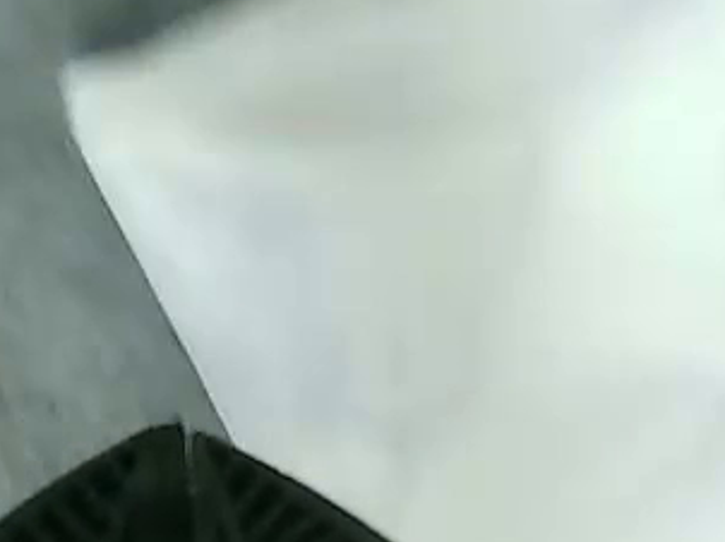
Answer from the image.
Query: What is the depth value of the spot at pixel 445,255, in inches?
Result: 7.9 inches
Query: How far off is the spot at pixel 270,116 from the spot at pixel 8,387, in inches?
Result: 2.8 inches
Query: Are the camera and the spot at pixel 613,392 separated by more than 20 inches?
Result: No
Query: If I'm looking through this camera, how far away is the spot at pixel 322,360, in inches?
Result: 7.9 inches
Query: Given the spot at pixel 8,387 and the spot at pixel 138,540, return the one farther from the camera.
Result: The spot at pixel 8,387
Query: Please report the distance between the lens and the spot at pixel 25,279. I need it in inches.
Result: 7.6 inches
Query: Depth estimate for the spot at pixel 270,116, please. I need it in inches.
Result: 7.6 inches
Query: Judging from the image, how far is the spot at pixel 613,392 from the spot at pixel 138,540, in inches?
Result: 4.6 inches
